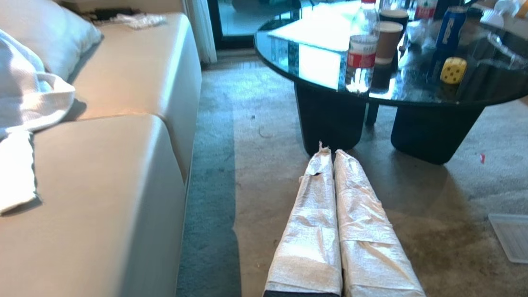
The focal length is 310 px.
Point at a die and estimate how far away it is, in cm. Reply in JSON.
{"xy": [456, 65], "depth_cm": 77.0}
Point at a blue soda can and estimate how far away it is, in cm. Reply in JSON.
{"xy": [447, 42], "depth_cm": 95.0}
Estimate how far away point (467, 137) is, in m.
1.38
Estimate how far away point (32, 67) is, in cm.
66.0
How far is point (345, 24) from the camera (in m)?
1.14
